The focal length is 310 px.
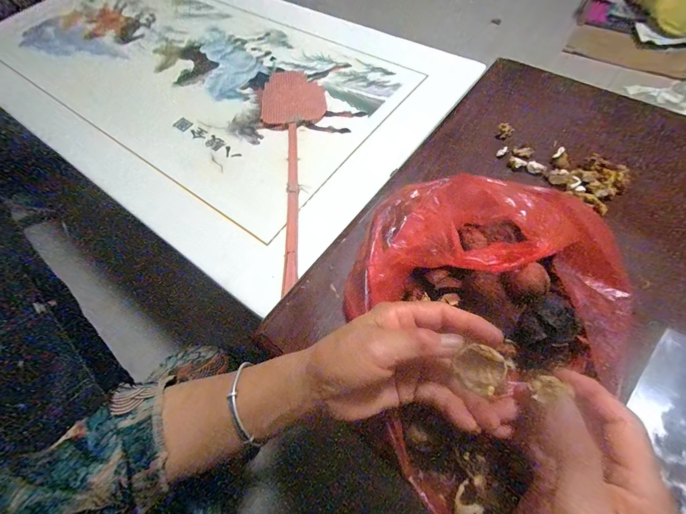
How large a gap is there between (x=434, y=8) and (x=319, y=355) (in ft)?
7.504

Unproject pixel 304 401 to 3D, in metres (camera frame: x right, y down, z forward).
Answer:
(-0.028, 0.105, 0.225)

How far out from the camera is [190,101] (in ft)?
2.068

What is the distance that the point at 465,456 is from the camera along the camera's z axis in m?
0.246

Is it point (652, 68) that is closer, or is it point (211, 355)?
point (211, 355)

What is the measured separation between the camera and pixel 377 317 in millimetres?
225

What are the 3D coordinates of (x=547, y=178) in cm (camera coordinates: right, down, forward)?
(25.3, -9.7, 38.5)

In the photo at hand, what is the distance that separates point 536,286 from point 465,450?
150 mm

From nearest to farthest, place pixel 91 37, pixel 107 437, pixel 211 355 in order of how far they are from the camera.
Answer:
1. pixel 107 437
2. pixel 211 355
3. pixel 91 37

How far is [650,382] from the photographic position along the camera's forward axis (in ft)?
0.917

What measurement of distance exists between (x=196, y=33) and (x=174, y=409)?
2.716 feet

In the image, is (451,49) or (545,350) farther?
(451,49)

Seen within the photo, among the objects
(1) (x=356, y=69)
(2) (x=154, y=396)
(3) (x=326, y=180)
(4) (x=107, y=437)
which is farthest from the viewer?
(1) (x=356, y=69)

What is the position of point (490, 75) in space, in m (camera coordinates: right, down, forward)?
(0.231, -0.284, 0.486)

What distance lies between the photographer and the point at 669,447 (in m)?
0.252

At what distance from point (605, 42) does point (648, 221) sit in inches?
53.62

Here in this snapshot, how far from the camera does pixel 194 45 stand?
70.3 cm

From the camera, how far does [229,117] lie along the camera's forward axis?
23.20 inches

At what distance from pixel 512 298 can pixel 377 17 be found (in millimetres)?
2182

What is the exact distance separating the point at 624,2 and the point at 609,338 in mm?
1798

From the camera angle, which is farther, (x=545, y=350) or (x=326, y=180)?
(x=326, y=180)

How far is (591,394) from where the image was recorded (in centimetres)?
19.1

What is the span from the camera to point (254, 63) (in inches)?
26.28
